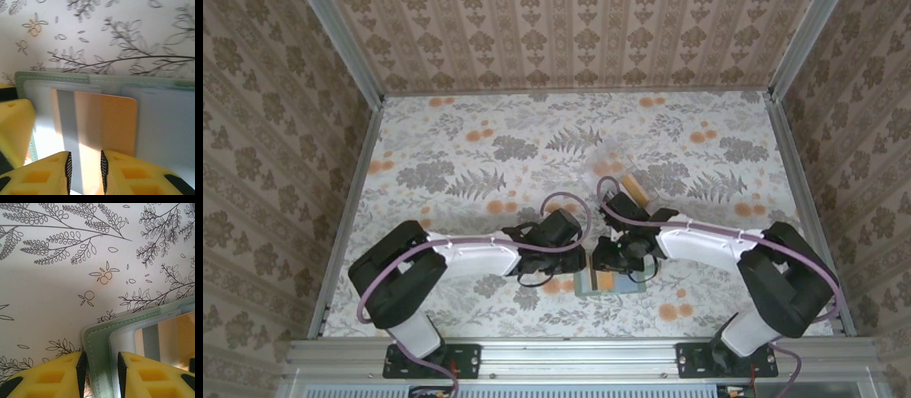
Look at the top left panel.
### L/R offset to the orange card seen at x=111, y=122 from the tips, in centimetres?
Right 1.4 cm.

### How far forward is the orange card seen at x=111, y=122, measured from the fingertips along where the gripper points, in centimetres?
0.6 cm.

